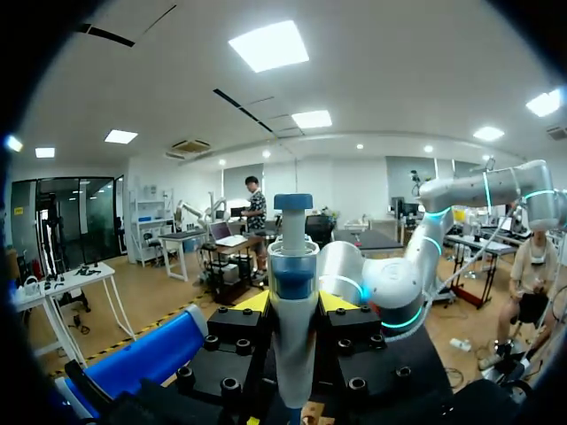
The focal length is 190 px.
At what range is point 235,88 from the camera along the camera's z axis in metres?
1.788

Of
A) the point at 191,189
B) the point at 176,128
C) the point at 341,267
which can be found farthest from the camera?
the point at 191,189

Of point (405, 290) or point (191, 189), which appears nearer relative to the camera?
point (405, 290)

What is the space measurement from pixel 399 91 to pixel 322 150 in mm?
2926

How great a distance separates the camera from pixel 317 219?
347.3 centimetres

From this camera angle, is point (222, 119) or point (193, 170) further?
point (193, 170)

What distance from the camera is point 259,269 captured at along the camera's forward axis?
9.653ft

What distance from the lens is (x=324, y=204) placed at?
5249 mm

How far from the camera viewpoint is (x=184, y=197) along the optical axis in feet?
15.816

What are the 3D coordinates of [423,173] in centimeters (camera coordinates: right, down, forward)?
(387.6, -142.7, 444.4)

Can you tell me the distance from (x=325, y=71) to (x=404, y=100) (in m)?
1.274

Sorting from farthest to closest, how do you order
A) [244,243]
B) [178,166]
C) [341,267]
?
1. [178,166]
2. [244,243]
3. [341,267]

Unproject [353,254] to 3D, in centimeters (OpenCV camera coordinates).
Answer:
(12.1, 6.6, 35.5)

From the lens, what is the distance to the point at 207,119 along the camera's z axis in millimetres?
2465

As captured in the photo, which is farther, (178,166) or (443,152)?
(178,166)

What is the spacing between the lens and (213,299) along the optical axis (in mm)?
2138

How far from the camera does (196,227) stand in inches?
142.88

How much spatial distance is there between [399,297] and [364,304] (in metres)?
0.067

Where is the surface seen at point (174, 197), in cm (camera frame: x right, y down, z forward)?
(-328.1, -65.0, 444.0)

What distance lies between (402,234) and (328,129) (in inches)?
124.02

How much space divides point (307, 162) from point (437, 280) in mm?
4506

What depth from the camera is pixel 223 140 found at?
3.573 meters

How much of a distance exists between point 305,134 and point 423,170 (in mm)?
3725
